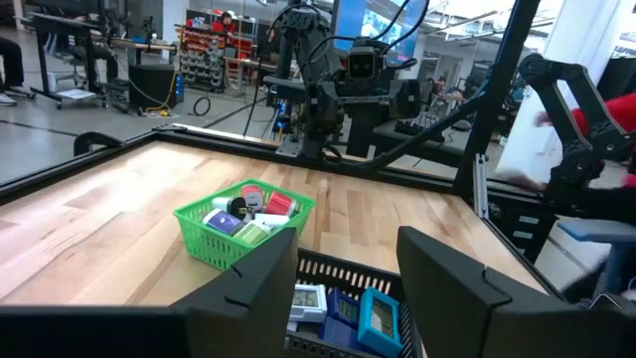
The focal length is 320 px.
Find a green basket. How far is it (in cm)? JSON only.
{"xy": [213, 247], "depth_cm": 34.4}
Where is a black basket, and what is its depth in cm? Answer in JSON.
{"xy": [325, 269], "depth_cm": 33.1}
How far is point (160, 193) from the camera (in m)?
0.510
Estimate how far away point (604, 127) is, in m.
0.689
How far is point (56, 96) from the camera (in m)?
3.743
